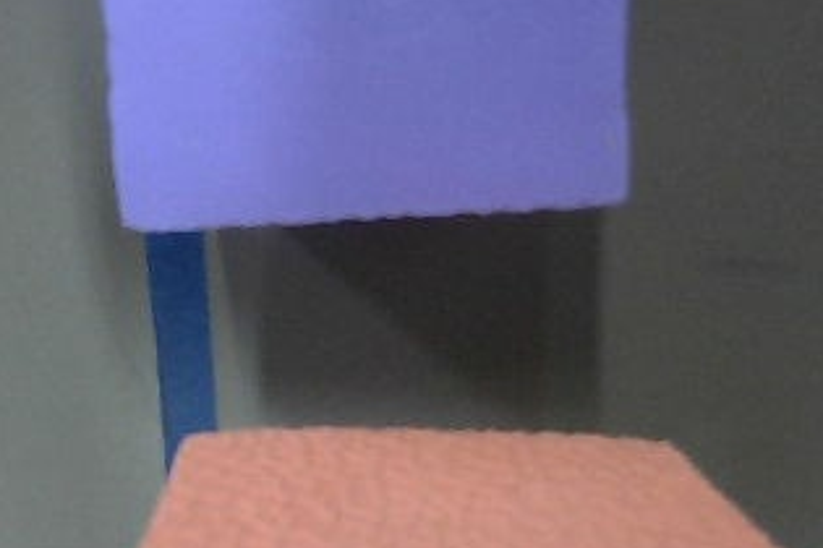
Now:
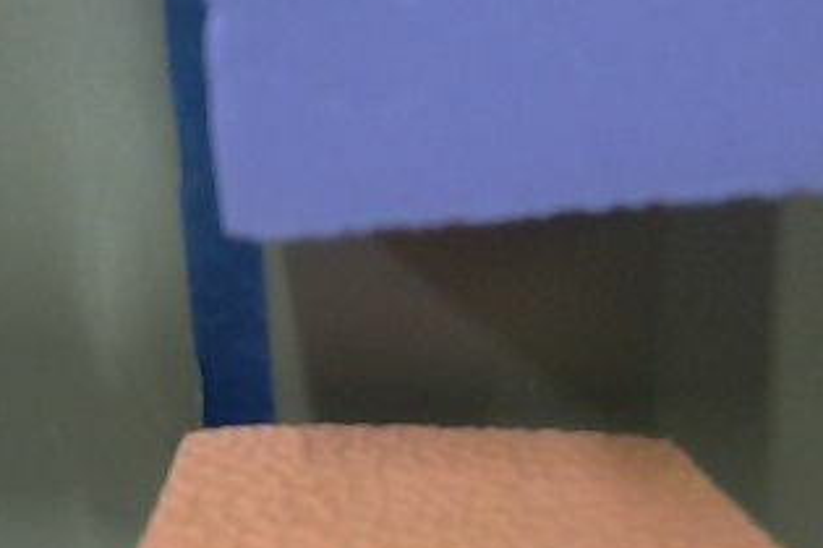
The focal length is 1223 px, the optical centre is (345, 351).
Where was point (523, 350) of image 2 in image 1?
[404, 324]
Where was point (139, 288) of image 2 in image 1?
[112, 266]
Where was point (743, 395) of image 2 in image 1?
[577, 364]
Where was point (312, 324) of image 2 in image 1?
[242, 298]
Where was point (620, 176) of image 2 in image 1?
[380, 195]
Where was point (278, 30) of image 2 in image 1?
[155, 95]
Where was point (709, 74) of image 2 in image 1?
[437, 130]
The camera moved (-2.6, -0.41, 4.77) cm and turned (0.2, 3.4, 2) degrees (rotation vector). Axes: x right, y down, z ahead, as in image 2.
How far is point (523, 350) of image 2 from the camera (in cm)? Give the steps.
Match in image 1: (404, 324)
Lens distortion: small
With the camera's turn undone = (404, 324) rotated by (-0.2, -3.4, -2) degrees = (330, 328)
Disparity in x = 330 - 523 = -193 px
Pixels from centre = 330 - 345 = -15 px
Depth = (focal length * move right - pixels from centre * move ahead) / disparity = (1223 * (-2.6) - (-15) * 4.77) / (-193) = (-3179.8 - (-71.55)) / (-193) = -3108.25 / (-193) = 16.1 cm
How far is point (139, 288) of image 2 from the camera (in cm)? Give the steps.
Match in image 1: (112, 266)
Lens distortion: small
With the camera's turn undone = (112, 266) rotated by (-0.2, -3.4, -2) degrees = (33, 279)
Disparity in x = 33 - 139 = -106 px
Pixels from centre = 33 - 345 = -312 px
Depth = (focal length * move right - pixels from centre * move ahead) / disparity = (1223 * (-2.6) - (-312) * 4.77) / (-106) = (-3179.8 - (-1488.24)) / (-106) = -1691.56 / (-106) = 16.0 cm
